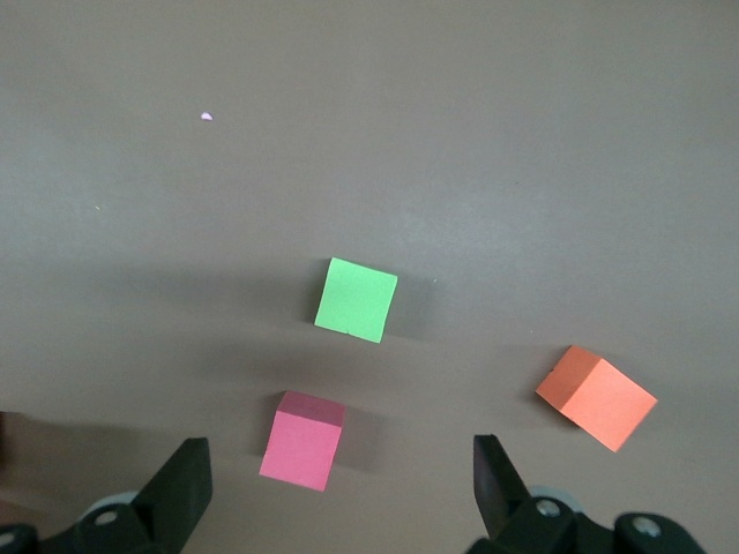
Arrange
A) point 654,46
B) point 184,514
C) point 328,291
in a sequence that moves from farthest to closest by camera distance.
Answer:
1. point 654,46
2. point 328,291
3. point 184,514

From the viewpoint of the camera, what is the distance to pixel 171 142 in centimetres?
43.1

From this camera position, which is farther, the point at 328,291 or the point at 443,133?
the point at 443,133

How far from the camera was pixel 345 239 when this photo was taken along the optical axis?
17.11 inches

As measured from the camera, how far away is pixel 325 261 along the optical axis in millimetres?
436

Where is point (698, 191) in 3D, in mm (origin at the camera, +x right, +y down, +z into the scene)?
(314, -85, 426)

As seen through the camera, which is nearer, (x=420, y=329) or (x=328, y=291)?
(x=328, y=291)

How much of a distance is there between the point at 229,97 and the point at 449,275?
274mm

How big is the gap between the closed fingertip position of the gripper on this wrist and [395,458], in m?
0.31

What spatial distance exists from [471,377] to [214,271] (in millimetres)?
273

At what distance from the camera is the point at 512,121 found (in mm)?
426

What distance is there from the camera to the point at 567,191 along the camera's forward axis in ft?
1.41

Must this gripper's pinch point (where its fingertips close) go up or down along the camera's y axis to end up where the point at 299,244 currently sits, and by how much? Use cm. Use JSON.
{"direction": "up", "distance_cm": 9.4}

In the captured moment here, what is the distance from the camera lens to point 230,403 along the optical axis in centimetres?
44.3

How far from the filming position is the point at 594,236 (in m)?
0.43

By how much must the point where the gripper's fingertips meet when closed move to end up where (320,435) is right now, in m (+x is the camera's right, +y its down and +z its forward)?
(-0.034, 0.076, 0.221)

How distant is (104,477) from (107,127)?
35.0 cm

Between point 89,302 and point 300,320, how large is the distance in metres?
0.21

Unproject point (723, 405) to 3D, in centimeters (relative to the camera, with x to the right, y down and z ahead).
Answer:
(34.6, 12.5, 43.7)

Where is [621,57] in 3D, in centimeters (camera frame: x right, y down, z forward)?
(23.8, -21.1, 42.2)

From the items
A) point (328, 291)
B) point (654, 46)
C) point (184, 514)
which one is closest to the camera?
point (184, 514)

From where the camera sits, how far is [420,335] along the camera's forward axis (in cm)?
43.8

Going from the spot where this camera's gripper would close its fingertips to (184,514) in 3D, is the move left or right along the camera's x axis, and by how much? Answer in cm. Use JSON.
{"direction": "left", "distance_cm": 4.3}

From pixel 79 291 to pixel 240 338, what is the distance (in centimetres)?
16.8

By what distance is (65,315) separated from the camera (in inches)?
17.36

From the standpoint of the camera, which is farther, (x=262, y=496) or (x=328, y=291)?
(x=262, y=496)

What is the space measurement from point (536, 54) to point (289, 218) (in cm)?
28.4
